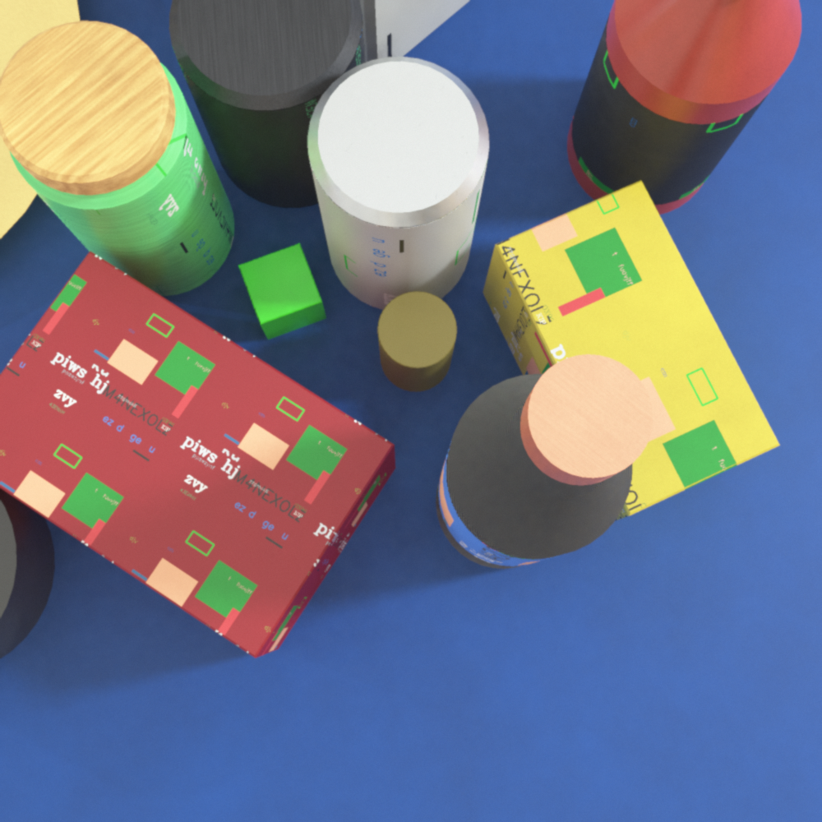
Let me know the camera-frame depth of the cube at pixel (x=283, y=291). ~46.8 cm.
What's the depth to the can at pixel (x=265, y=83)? ~39.8 cm.
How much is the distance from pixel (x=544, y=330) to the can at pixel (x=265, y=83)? ~14.3 cm.
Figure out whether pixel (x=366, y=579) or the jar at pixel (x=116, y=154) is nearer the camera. The jar at pixel (x=116, y=154).
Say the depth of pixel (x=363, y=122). ~38.3 cm.
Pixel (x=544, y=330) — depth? ~42.3 cm.
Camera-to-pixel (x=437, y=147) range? ~38.1 cm.
